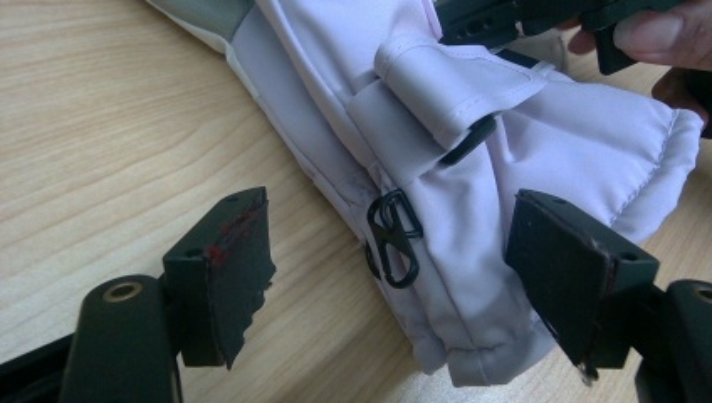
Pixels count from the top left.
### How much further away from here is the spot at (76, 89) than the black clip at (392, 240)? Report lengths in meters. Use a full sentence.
Compared with the black clip at (392, 240), the spot at (76, 89) is farther from the lens by 0.045 m.

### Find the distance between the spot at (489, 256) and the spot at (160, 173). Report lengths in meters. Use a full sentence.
The vector from the spot at (489, 256) to the spot at (160, 173) has a length of 0.111 m.

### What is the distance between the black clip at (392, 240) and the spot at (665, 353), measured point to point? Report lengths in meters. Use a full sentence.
The spot at (665, 353) lies at a distance from the black clip at (392, 240) of about 0.055 m.

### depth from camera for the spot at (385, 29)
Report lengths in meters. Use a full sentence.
The distance from the camera to the spot at (385, 29) is 0.107 m.

